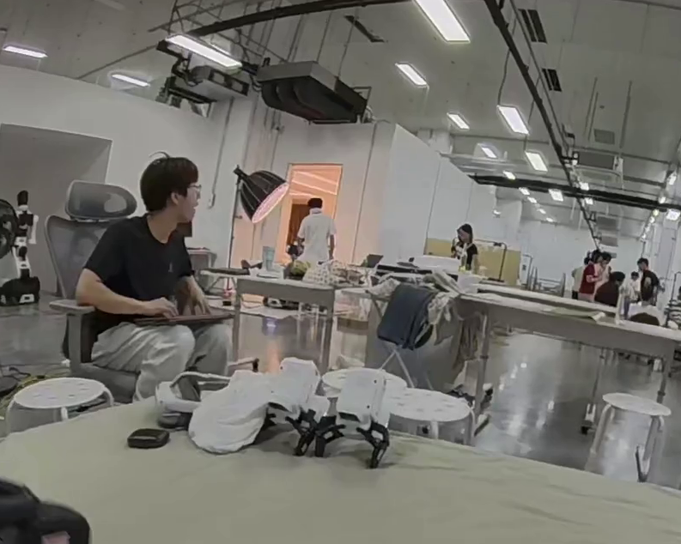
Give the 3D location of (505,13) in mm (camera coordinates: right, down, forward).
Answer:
(1498, -2954, 4880)

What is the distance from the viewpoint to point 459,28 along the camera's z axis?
4758 millimetres

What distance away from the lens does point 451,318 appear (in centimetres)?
242.2

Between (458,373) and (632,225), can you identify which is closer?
(458,373)

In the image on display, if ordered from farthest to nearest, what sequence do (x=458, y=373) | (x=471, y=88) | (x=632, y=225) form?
(x=471, y=88) > (x=632, y=225) > (x=458, y=373)

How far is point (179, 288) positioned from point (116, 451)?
1214mm

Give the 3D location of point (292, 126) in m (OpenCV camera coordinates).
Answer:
(-0.922, -2.439, 8.310)

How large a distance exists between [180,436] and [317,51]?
7.71 metres

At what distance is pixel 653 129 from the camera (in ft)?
21.89

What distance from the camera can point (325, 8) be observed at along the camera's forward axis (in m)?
5.42

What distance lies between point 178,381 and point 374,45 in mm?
7483

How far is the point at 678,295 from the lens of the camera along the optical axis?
578.0 cm

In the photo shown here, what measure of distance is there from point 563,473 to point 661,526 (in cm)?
27.2

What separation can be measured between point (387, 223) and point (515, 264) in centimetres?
200.4

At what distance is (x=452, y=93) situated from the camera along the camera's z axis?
25.120ft

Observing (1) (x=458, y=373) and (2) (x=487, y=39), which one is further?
(2) (x=487, y=39)

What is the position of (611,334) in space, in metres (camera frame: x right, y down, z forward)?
(1.235, 0.254, 1.999)

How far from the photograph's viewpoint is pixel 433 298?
7.812ft

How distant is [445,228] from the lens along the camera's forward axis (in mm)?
7710

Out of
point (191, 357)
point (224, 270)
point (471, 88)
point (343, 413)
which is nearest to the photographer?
point (343, 413)

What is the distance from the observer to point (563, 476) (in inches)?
34.68

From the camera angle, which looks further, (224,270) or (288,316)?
(288,316)

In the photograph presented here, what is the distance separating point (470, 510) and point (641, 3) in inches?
279.77
